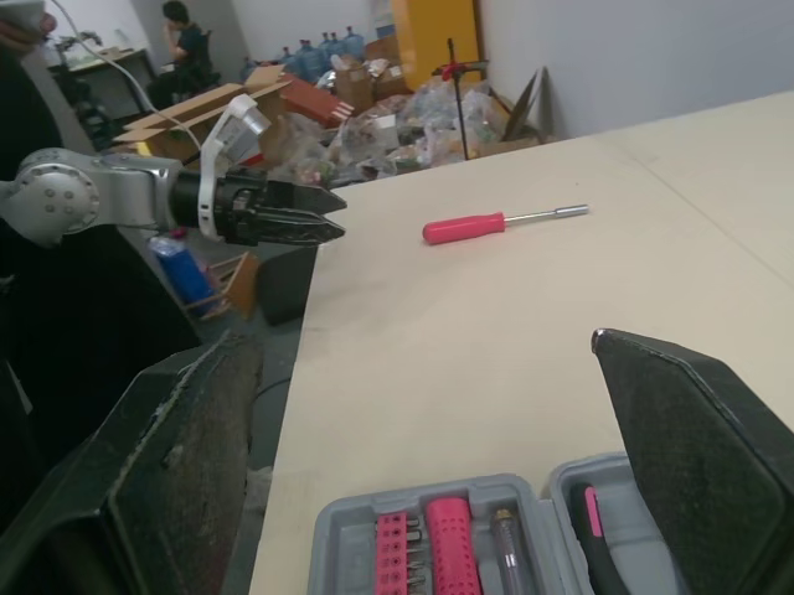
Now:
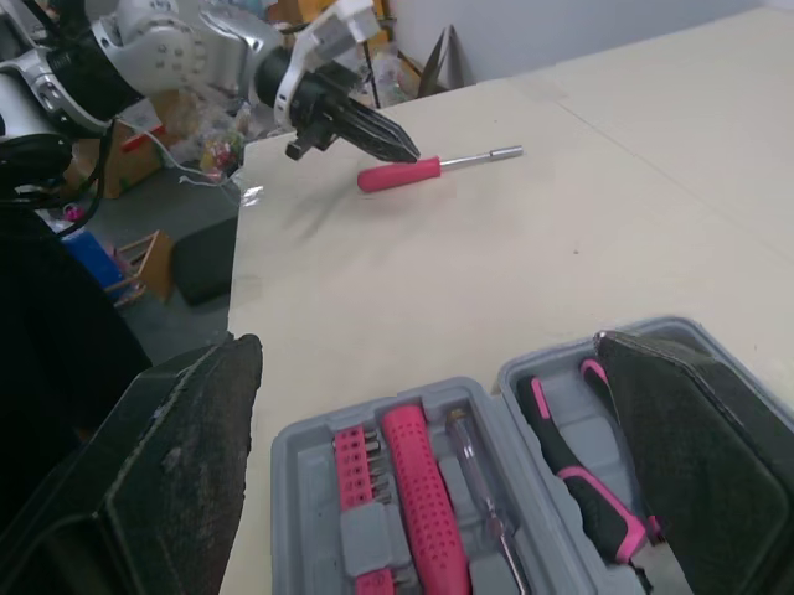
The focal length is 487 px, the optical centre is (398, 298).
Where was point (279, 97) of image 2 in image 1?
moved
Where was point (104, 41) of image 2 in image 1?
moved
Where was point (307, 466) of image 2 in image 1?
[348, 545]
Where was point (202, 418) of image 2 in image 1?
on the gripper
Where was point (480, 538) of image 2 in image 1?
out of view
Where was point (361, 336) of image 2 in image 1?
[417, 408]
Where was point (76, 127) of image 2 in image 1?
moved
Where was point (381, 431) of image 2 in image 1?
[424, 520]
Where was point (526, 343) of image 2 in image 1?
[585, 441]
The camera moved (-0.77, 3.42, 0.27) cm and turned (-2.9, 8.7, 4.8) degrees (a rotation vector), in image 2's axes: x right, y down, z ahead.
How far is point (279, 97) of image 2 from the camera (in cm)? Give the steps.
Match in image 1: it moved, so can't triangulate
Depth ≈ 37.5 cm
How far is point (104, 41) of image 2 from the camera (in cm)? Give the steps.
Match in image 1: it moved, so can't triangulate
Depth ≈ 34.9 cm
